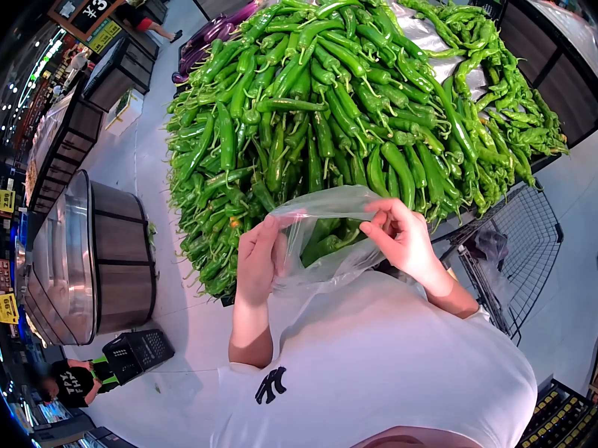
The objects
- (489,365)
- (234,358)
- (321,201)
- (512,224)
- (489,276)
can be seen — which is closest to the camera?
(489,365)

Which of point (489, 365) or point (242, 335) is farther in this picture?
point (242, 335)

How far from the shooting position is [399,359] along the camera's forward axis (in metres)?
0.218

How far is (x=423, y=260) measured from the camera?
0.912 feet

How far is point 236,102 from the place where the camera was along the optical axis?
0.481 meters

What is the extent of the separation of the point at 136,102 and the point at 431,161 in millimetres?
3644

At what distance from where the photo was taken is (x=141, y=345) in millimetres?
1402

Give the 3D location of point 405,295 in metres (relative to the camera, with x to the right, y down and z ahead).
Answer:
(0.177, 0.120, 0.340)

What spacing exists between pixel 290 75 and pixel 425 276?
47.0cm

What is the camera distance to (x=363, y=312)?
1.090 ft

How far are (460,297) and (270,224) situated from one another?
0.360m

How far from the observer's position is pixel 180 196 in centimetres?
59.3

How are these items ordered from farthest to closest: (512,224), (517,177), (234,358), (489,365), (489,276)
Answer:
1. (512,224)
2. (489,276)
3. (517,177)
4. (234,358)
5. (489,365)

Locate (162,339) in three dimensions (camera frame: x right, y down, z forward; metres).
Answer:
(-1.270, 1.066, 1.647)

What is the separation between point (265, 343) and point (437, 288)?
309 millimetres

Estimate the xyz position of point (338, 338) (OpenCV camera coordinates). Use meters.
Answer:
(0.053, 0.159, 0.286)

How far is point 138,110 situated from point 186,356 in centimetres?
313.4

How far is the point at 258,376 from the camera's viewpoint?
0.302m

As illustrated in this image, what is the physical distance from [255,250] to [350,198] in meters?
0.165

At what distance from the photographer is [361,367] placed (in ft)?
0.735

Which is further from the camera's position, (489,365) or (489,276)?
(489,276)

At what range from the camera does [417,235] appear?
27.0cm
